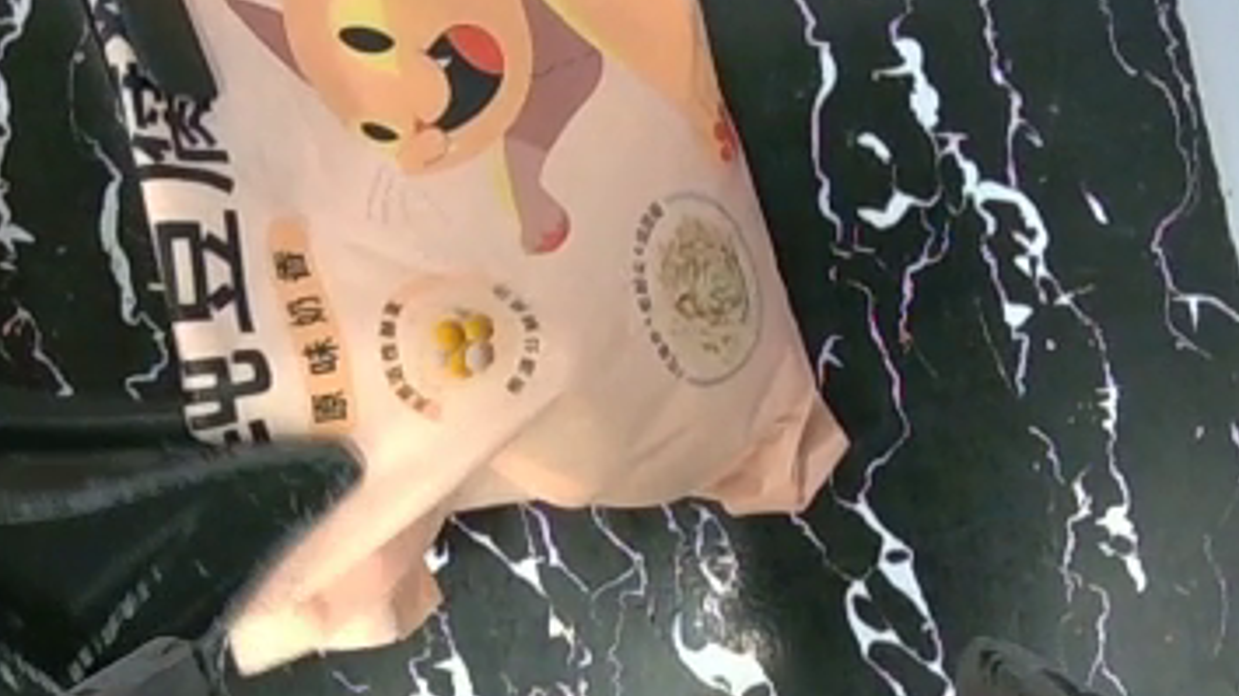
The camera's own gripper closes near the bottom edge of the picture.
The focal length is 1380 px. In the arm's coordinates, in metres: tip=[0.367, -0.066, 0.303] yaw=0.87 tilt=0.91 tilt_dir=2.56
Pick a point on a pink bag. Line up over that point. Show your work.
Pink bag: pixel (463, 243)
Going straight down, the gripper lands at: (743, 594)
Error right in the image ≈ -0.058 m
Error up in the image ≈ 0.087 m
Image right, in the arm's axes = (cos(yaw), sin(yaw)) = (cos(0.87), sin(0.87)) = (0.645, 0.764)
Image up, in the arm's axes = (-sin(yaw), cos(yaw)) = (-0.764, 0.645)
Move = error right × image right + error up × image up = -0.058 × (0.645, 0.764) + 0.087 × (-0.764, 0.645) = (-0.104, 0.012) m
Goal = tip + move = (0.367, -0.066) + (-0.104, 0.012) = (0.263, -0.054) m
Distance to move = √((-0.104)² + 0.012²) = 0.105 m
Already lined up (within 0.02 m)? 0.105 ≥ 0.02, so no
